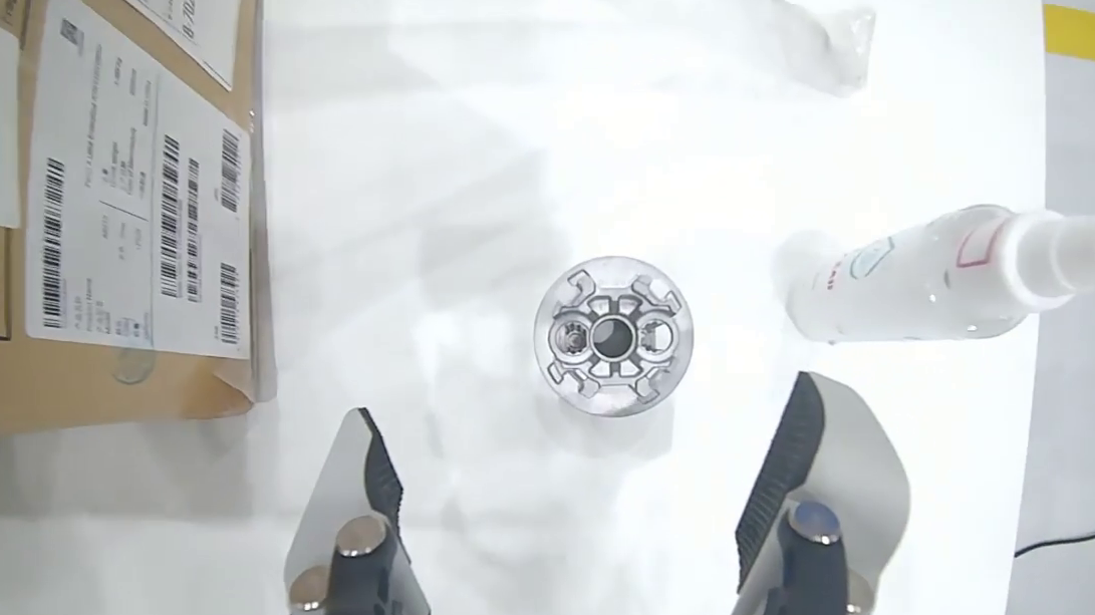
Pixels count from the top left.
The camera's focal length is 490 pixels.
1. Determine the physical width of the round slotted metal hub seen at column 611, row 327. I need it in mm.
That'd be about 57 mm.
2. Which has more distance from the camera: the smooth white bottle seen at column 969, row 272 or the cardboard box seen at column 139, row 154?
It would be the cardboard box.
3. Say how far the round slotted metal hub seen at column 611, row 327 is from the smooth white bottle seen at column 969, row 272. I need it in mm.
Estimated: 106 mm.
